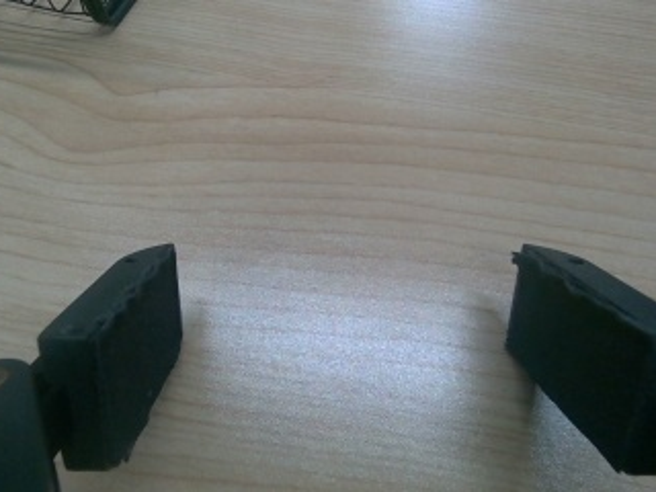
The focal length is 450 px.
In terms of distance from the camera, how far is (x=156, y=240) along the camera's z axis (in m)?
0.116

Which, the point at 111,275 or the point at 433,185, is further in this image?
the point at 433,185

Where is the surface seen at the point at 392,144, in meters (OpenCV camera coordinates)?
(0.019, -0.030, 0.135)

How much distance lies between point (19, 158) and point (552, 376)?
148mm

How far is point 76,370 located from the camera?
58 mm

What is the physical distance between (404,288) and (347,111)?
0.202 ft

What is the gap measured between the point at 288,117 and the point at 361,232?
0.152 ft

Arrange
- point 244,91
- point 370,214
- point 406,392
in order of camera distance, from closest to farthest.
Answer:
point 406,392, point 370,214, point 244,91

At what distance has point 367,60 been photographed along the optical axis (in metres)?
0.153

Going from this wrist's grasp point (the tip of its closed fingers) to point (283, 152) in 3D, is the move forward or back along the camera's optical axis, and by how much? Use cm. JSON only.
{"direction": "forward", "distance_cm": 1.9}

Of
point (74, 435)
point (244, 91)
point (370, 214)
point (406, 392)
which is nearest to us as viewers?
point (74, 435)

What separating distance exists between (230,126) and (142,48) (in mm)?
51

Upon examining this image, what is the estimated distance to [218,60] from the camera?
0.151 metres

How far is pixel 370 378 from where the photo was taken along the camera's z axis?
0.332ft

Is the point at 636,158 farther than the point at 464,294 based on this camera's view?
Yes

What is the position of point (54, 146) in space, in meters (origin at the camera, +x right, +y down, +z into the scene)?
(-0.083, -0.030, 0.130)

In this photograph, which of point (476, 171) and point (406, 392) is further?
point (476, 171)

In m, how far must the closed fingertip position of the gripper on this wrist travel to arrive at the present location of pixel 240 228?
0.030

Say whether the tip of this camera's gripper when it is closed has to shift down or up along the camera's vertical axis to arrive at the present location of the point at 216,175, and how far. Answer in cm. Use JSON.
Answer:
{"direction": "up", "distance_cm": 2.7}

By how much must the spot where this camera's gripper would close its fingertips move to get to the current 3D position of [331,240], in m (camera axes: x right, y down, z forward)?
(-0.003, -0.008, 0.005)

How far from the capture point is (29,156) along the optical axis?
12.8 cm

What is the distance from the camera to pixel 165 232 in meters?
0.117

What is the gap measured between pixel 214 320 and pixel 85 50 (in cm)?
11.4

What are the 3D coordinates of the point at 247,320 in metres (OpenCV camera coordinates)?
(-0.020, 0.018, 0.106)

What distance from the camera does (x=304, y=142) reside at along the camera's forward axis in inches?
5.28

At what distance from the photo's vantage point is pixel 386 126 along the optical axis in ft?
0.455

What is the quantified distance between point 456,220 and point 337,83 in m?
0.062
